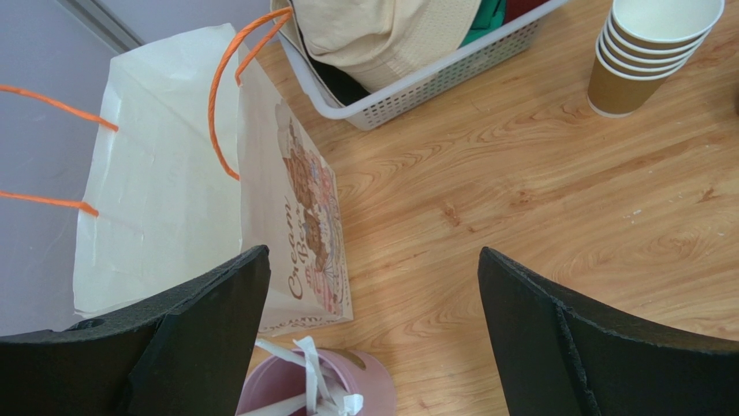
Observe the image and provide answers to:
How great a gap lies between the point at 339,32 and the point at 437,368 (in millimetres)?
395

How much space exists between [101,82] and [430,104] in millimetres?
461

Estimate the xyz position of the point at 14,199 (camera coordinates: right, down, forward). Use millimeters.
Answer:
(-340, -12, 351)

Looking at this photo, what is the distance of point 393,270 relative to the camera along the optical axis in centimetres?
47.2

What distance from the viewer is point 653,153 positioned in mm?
445

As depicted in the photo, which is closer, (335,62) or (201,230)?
(201,230)

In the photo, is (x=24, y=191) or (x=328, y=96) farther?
(x=328, y=96)

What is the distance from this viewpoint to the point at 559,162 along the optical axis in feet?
1.537

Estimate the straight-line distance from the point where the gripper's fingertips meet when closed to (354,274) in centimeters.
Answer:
33.9

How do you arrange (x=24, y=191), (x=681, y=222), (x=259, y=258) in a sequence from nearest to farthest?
(x=259, y=258) → (x=24, y=191) → (x=681, y=222)

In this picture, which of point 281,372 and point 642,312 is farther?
point 642,312

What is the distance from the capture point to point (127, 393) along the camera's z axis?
2.53 inches

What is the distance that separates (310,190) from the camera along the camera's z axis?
0.407 meters

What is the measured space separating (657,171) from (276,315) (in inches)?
17.96

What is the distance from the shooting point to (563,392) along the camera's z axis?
82 mm

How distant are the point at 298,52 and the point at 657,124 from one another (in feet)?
1.514

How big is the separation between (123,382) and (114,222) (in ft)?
0.869

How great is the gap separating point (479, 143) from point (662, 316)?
0.282m

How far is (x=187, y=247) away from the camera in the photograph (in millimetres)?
352

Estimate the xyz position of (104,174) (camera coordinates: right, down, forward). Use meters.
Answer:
(-0.203, -0.028, 0.280)

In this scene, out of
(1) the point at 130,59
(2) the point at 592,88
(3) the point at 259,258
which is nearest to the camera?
(3) the point at 259,258

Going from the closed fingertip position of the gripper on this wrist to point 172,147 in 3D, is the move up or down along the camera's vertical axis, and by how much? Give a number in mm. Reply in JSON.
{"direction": "up", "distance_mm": 81}

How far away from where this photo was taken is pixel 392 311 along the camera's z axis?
0.455 metres

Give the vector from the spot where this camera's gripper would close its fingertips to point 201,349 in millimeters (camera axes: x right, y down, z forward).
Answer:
(-41, 15, -58)

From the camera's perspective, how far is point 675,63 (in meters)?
0.365

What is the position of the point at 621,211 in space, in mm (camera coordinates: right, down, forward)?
(286, 0, 432)

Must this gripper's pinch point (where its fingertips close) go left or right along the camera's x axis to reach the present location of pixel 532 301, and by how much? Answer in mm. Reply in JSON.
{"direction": "right", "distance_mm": 42}
